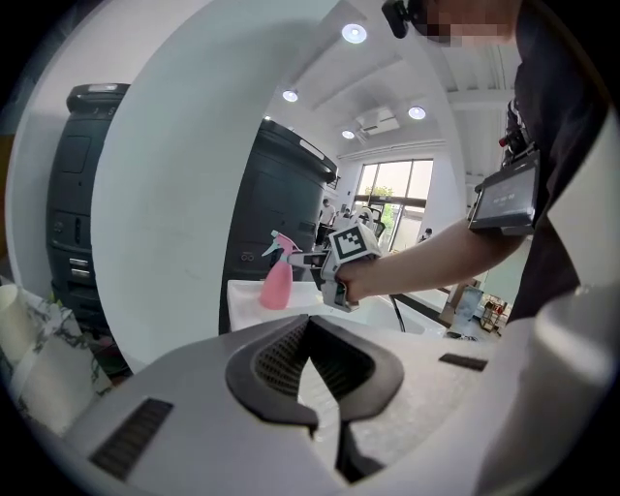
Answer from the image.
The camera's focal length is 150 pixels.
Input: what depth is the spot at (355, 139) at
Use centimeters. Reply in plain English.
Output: About 572.1 cm from the camera.
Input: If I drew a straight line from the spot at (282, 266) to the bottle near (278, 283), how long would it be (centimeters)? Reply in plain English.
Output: 4.6 cm or so.
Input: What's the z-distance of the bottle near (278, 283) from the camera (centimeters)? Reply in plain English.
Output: Close to 38.1 cm.
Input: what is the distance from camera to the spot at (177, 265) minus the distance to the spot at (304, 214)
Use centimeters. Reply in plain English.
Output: -48.8 cm.
